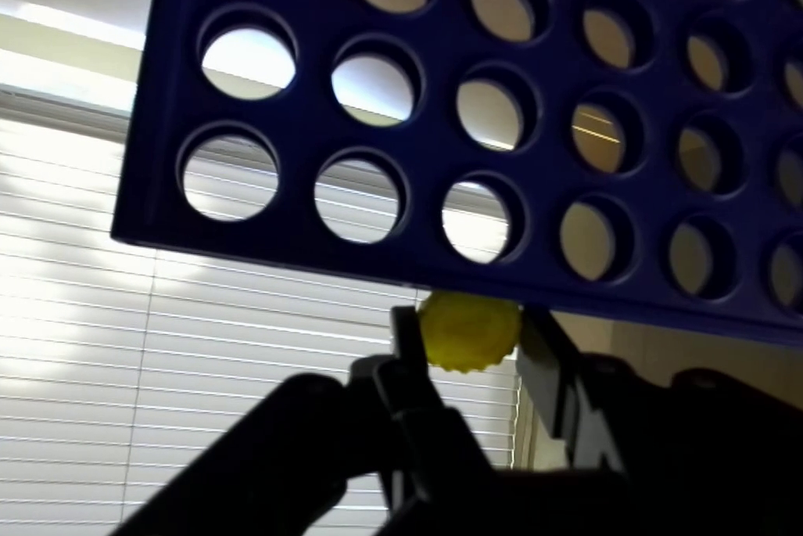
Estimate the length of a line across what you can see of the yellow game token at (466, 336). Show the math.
True span ≈ 2.2 cm
Edge pixels: (461, 372), (473, 295)
Span in pixels = sqrt((473 - 461)^2 + (372 - 295)^2) = 78 px
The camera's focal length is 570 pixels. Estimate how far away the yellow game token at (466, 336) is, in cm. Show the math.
Distance = focal length * true span / span in pixels = 570 * 2.2 / 78 = 16.1 cm
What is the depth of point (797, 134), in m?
0.183
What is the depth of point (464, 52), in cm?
16.1
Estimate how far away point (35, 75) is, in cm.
65.5
